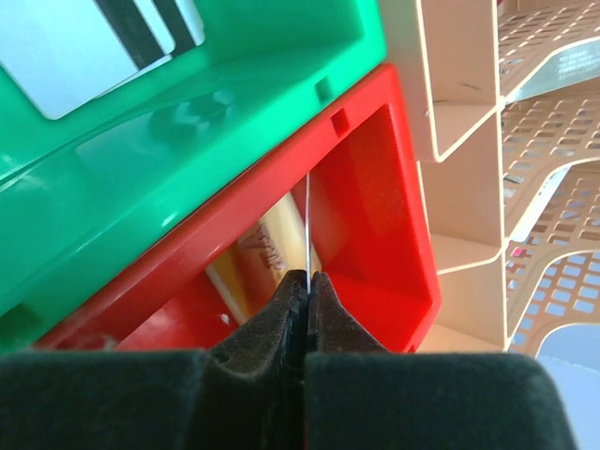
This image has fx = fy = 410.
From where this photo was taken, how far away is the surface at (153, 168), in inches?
Around 3.7 in.
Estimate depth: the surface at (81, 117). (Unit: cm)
Around 14.1 cm.
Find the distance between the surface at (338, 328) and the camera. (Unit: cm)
Around 8.9 cm.
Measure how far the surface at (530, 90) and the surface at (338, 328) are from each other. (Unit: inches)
Around 12.0 in.
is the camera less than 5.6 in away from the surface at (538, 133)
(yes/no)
No.
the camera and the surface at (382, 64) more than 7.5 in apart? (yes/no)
No.
